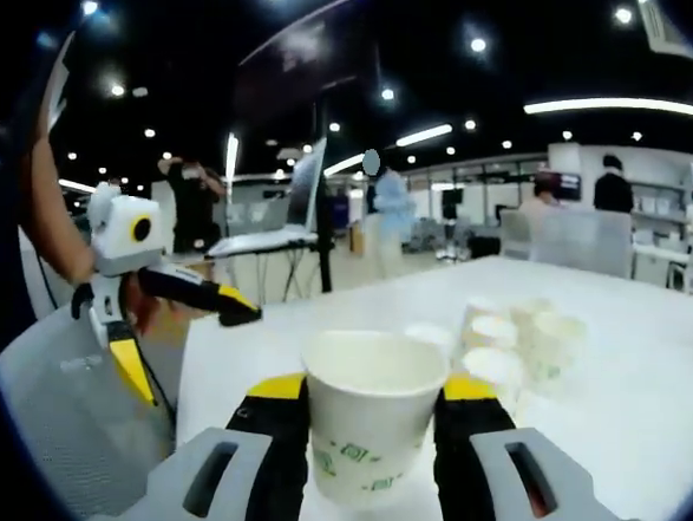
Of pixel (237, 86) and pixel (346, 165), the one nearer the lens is pixel (237, 86).
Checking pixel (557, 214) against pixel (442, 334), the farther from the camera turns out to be pixel (557, 214).
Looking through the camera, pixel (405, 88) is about 2857 millimetres away.
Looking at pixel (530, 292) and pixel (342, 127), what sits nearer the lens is pixel (530, 292).
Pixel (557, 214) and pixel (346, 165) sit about 5054 millimetres from each other.
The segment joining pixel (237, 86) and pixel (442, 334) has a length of 1023 millimetres.
